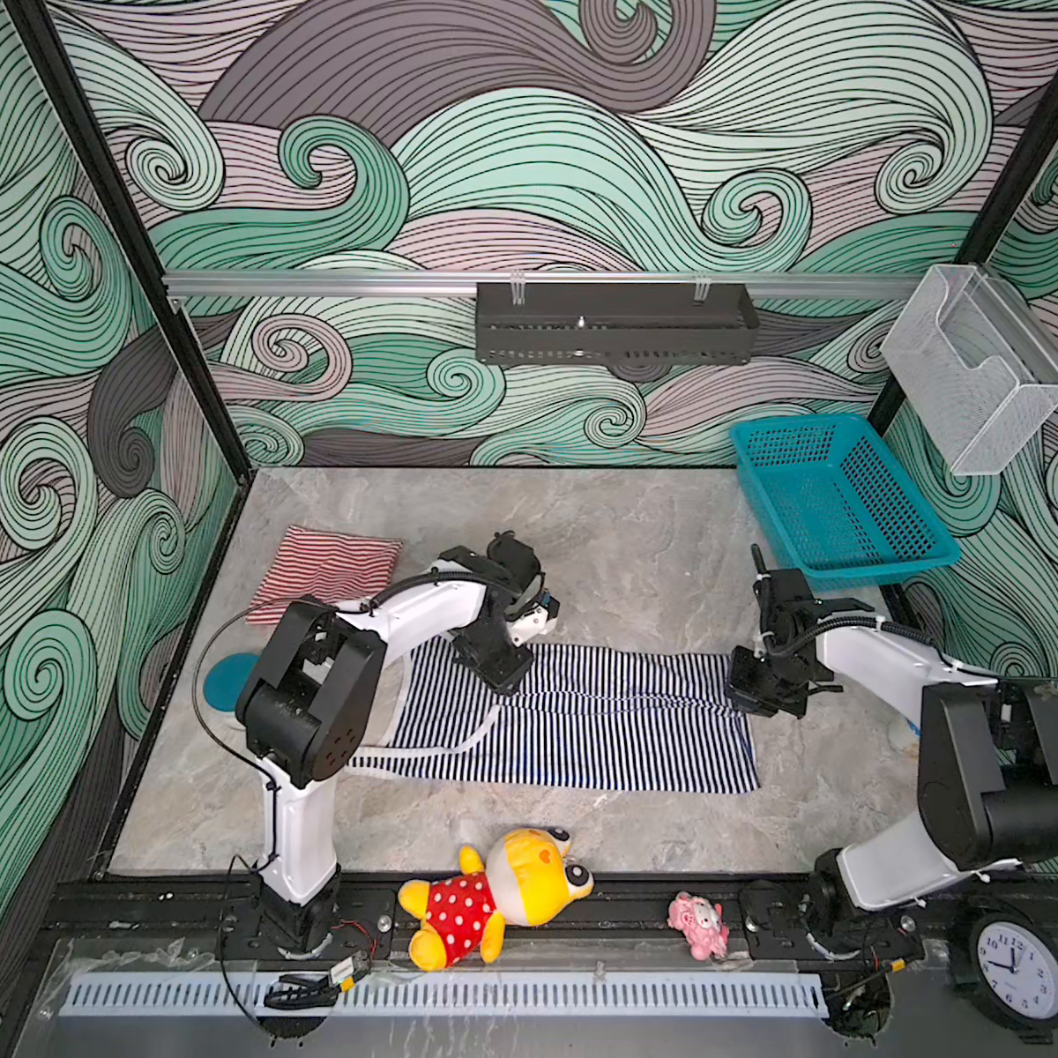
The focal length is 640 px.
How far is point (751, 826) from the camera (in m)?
0.82
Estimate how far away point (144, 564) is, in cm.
96.8
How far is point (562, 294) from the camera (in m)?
0.95
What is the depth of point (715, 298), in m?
0.96
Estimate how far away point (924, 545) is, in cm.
102.7
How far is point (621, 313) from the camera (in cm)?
97.0
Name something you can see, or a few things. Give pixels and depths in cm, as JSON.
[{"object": "black perforated metal shelf", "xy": [528, 323], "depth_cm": 97.0}, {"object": "small pink plush toy", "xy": [700, 920], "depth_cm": 71.9}, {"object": "yellow plush toy red dress", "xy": [532, 873], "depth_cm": 72.1}, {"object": "white slotted cable duct", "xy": [562, 994], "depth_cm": 71.0}]
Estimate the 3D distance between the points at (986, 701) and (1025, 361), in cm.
54.9
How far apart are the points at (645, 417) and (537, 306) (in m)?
0.34
